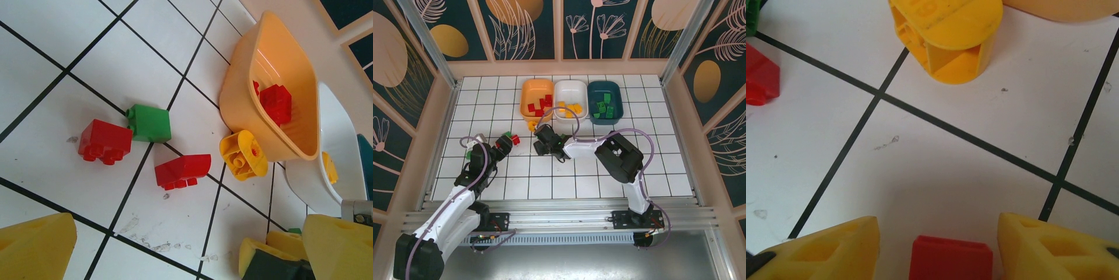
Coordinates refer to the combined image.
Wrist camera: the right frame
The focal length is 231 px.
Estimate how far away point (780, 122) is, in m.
0.124
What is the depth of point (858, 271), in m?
0.071
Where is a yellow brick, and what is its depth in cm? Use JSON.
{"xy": [947, 41], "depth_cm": 9.3}
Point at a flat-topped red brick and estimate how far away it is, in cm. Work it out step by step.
Location: (950, 257)
Edge pixels: (911, 257), (992, 257)
Apparent size = 992 - 911 = 81 px
Physical size ~ 3.2 cm
Depth = focal length * physical size / apparent size = 231 * 3.2 / 81 = 9.1 cm
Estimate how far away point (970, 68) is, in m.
0.121
